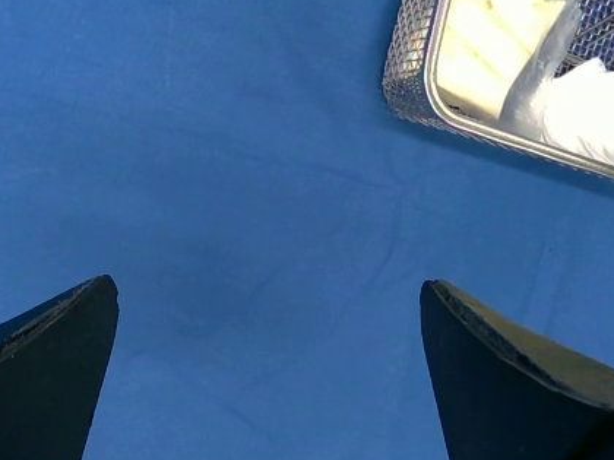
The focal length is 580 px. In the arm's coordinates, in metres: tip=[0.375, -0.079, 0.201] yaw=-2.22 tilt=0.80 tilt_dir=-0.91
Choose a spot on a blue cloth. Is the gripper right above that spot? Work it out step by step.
Blue cloth: pixel (95, 70)
Where the gripper would land: (201, 215)
Error right in the image ~ -0.055 m
Error up in the image ~ 0.076 m
Image right, in the arm's axes = (cos(yaw), sin(yaw)) = (cos(-2.22), sin(-2.22)) = (-0.605, -0.797)
Image up, in the arm's axes = (-sin(yaw), cos(yaw)) = (0.797, -0.605)
Move = error right * image right + error up * image up = -0.055 * (-0.605, -0.797) + 0.076 * (0.797, -0.605) = (0.094, -0.002) m
Goal = tip + move = (0.375, -0.079) + (0.094, -0.002) = (0.469, -0.081) m
Length of the move = sqrt(0.094**2 + (-0.002)**2) = 0.094 m
Lined up (within 0.02 m)? 0.094 >= 0.02, so no
